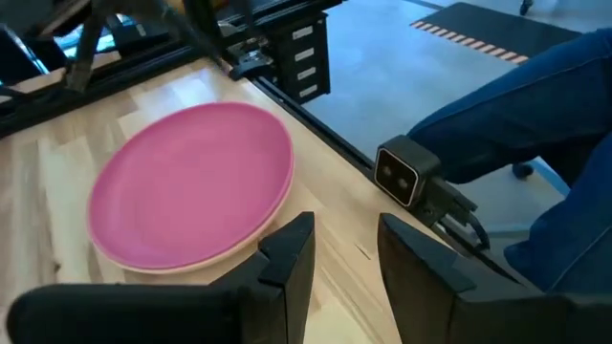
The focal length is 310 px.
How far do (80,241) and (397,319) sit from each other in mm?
325

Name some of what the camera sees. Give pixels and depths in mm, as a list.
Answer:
- plate [191,182]: 332 mm

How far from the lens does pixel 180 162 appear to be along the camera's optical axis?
0.350 meters

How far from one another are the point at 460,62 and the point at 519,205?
3.027 feet

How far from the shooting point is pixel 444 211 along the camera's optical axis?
0.248 meters

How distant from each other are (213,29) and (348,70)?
130.7cm

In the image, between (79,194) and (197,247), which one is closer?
(197,247)

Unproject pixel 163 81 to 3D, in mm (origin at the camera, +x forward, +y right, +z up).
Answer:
(503, -238, 152)

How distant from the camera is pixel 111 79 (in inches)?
19.24

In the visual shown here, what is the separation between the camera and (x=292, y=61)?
0.613 metres

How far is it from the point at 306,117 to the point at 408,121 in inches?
41.75

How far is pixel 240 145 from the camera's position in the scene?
351 millimetres

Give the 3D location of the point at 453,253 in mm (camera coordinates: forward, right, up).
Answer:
(74, 35, -19)

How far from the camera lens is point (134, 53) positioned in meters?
0.542

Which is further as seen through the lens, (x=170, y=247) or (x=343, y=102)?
(x=343, y=102)

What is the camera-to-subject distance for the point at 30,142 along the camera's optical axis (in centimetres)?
42.2

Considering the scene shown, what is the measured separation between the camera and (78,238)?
30.0 cm

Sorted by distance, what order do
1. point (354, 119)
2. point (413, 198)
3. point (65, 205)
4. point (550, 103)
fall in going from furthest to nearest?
point (354, 119) > point (550, 103) > point (65, 205) > point (413, 198)
